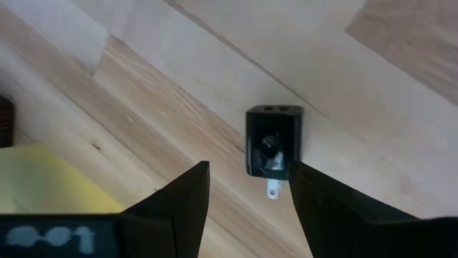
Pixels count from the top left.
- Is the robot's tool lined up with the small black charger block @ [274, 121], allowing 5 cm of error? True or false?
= true
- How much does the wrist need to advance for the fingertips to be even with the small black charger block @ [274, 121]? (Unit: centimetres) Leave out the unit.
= 2.2
